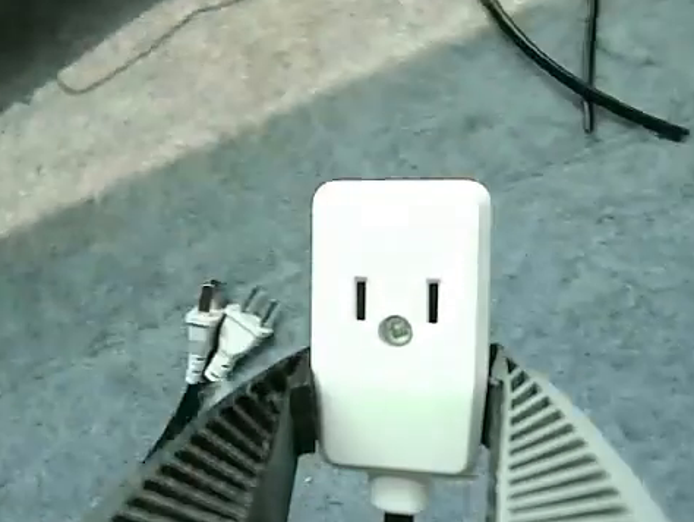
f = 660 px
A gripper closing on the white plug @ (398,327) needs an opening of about 3 cm.
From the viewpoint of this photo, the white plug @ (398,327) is 12 cm away.
